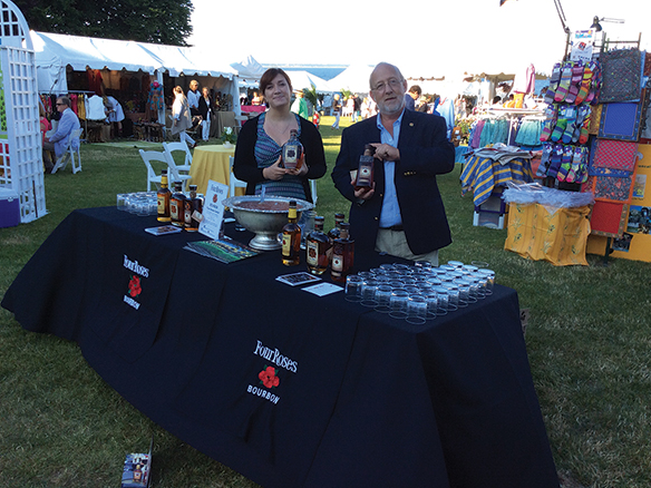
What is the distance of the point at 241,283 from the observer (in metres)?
2.21

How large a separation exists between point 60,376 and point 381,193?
214 centimetres

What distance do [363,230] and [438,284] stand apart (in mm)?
780

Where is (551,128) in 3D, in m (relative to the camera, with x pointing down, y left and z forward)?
(-1.28, -2.50, 5.75)

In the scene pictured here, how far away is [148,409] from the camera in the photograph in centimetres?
250

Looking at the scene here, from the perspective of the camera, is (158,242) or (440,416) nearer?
(440,416)

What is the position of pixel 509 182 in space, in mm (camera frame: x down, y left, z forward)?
(-772, -2303, 6479)

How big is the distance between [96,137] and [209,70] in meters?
4.36

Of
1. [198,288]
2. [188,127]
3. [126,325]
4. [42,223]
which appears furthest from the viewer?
[188,127]

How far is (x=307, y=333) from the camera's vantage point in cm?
194

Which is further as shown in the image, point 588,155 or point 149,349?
point 588,155

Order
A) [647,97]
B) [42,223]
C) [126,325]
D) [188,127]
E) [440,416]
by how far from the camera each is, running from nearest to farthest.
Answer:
[440,416]
[126,325]
[647,97]
[42,223]
[188,127]

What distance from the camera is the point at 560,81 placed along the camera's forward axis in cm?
553

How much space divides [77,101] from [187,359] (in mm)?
15096

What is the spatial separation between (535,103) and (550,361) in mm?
8189

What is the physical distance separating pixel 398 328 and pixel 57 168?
10444 millimetres

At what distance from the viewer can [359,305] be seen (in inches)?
73.7

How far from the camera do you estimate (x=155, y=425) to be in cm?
262

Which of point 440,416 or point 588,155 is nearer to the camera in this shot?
point 440,416

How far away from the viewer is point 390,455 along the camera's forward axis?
1.63 meters

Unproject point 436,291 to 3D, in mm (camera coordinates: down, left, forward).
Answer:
(176, -411, 1925)

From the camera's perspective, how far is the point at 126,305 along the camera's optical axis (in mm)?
2956

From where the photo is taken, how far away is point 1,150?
7268mm
